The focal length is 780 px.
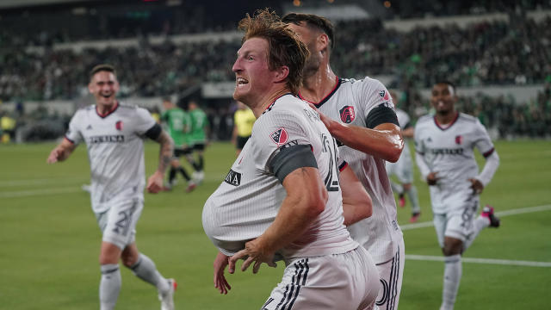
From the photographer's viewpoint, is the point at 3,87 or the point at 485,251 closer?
the point at 485,251

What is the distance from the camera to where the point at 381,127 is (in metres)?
4.57

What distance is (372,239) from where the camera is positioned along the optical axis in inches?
193

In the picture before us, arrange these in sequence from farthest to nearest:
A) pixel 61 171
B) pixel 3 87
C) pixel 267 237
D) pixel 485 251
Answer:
pixel 3 87, pixel 61 171, pixel 485 251, pixel 267 237

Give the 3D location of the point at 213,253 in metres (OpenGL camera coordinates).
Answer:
(-0.95, -1.52, -11.97)

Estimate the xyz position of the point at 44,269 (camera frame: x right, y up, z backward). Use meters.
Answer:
(-3.23, -1.60, -10.84)

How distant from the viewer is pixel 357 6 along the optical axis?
2347 inches

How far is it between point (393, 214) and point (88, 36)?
72645 millimetres

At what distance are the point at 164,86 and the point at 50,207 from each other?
132 ft

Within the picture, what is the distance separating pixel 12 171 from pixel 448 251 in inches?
902

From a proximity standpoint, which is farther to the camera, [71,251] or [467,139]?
[71,251]

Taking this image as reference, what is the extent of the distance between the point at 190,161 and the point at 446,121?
45.8 ft

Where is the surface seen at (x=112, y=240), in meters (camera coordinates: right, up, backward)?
(-1.60, -0.84, -7.63)

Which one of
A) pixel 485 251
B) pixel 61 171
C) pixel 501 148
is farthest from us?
pixel 501 148

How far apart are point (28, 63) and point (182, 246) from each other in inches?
2423

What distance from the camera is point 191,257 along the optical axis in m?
11.7

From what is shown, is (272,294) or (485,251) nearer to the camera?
(272,294)

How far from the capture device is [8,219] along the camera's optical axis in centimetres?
1616

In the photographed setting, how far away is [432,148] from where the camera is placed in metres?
9.41

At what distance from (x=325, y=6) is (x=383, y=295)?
2225 inches

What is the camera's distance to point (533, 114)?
135ft

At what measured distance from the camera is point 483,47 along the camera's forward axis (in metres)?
48.4

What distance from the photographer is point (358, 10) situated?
59.6 metres
